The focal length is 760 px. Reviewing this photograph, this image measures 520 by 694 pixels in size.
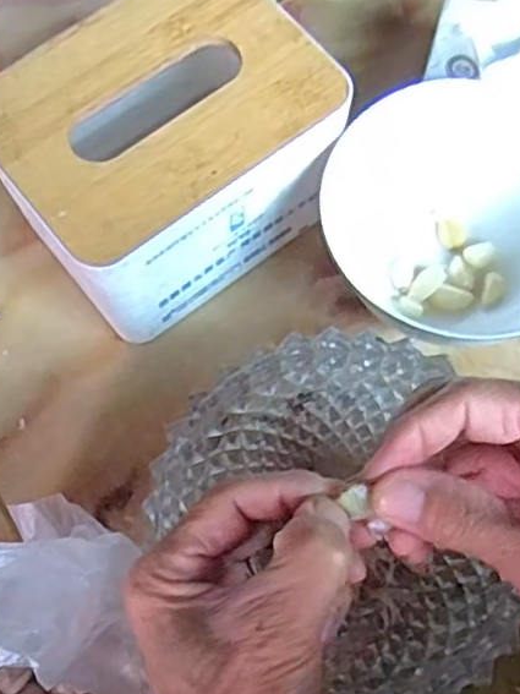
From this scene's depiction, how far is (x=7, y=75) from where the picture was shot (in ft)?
1.261

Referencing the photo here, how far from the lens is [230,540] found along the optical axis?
267 mm

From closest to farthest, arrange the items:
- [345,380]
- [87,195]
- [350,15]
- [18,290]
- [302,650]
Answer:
1. [302,650]
2. [87,195]
3. [345,380]
4. [18,290]
5. [350,15]

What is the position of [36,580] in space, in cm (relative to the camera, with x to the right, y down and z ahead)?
(-7.2, 7.5, 23.5)

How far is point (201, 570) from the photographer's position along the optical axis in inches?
10.27

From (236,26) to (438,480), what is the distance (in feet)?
0.822

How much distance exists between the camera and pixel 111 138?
36.6 cm

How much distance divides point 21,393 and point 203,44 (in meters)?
0.202

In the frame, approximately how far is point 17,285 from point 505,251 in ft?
0.889

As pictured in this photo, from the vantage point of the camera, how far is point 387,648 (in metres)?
0.346

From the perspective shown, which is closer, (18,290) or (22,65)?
(22,65)

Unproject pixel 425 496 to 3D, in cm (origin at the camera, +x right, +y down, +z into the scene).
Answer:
(5.6, 5.1, 25.3)

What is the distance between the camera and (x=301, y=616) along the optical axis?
23.1 centimetres

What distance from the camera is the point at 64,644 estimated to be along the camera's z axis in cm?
22.6

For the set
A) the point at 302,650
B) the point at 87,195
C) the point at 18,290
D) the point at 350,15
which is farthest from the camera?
the point at 350,15

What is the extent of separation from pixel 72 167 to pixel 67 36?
77 mm

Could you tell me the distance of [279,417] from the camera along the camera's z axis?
39.4 centimetres

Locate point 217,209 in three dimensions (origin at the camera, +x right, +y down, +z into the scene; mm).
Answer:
(-20, -63, 366)

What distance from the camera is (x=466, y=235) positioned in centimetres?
42.7

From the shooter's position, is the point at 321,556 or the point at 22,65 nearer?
the point at 321,556

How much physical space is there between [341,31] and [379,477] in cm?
35.1

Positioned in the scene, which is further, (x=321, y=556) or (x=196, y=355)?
(x=196, y=355)
